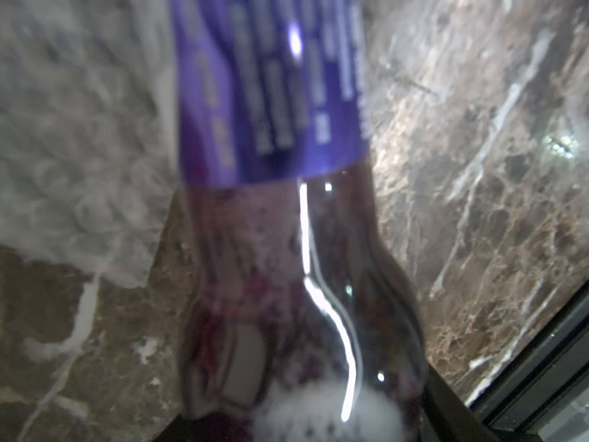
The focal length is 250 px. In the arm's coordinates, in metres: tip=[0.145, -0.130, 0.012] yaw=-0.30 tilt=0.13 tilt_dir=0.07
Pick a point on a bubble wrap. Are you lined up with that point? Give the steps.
Bubble wrap: at (76, 183)
Going straight down, the gripper lands at: (323, 346)
Gap right in the image: about -0.065 m
Gap up in the image: about 0.067 m
Image right, in the arm's axes = (cos(yaw), sin(yaw)) = (cos(-0.30), sin(-0.30)) = (0.955, -0.296)
Image up, in the arm's axes = (-sin(yaw), cos(yaw)) = (0.296, 0.955)
Move = gap right * image right + gap up * image up = -0.065 * (0.955, -0.296) + 0.067 * (0.296, 0.955) = (-0.042, 0.083) m
New position = tip + move = (0.145, -0.130) + (-0.042, 0.083) = (0.103, -0.047) m
Length of the move = sqrt((-0.042)^2 + 0.083^2) = 0.093 m
Lined up (within 0.02 m)? 0.093 >= 0.02, so no
